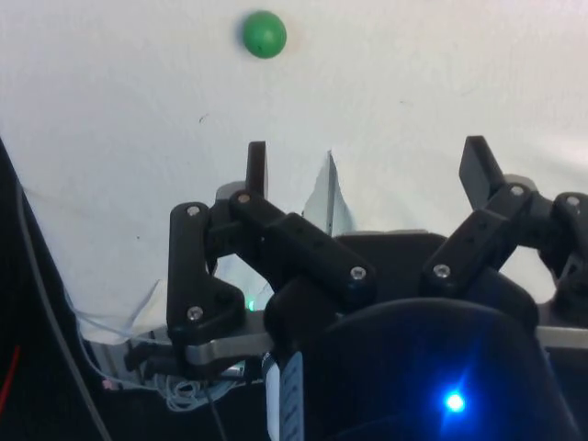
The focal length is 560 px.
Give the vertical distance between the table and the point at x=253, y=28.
3.4 cm.
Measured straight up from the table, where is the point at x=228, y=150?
0.0 cm.
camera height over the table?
55.4 cm.
